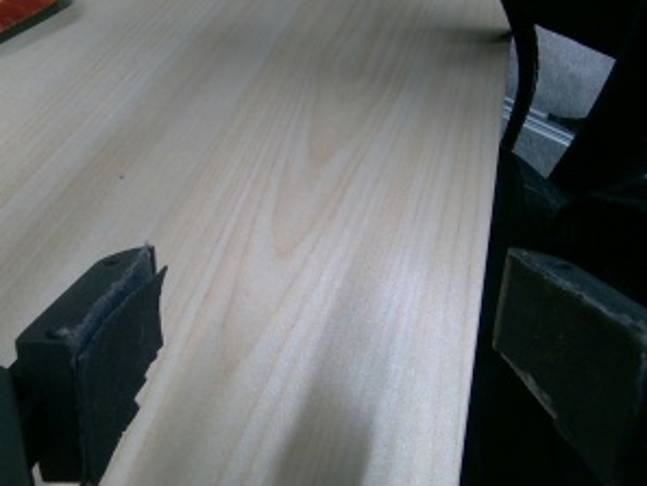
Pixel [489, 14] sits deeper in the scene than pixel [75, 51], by 9.9 centimeters.
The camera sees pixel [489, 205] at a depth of 18.6 centimeters.
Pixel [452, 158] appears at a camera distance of 19.4 centimeters.
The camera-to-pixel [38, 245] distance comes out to 12.5 centimeters.
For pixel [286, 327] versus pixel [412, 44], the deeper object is pixel [412, 44].
